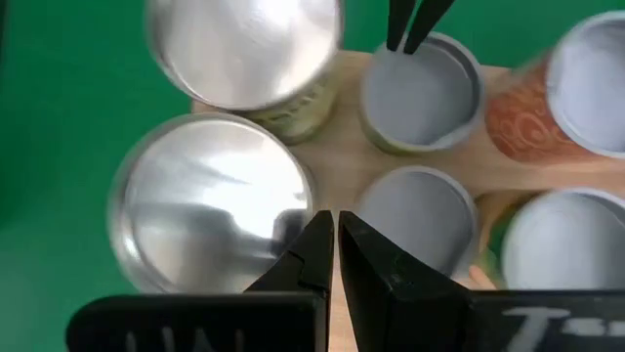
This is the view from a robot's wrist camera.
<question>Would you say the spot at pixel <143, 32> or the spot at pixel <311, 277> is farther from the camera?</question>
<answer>the spot at pixel <143, 32></answer>
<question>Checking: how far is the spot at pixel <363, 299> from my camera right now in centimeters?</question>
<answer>7.4 cm</answer>
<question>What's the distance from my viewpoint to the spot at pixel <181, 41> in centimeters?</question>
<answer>11.0 cm</answer>
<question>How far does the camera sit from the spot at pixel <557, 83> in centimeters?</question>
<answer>14.1 cm</answer>
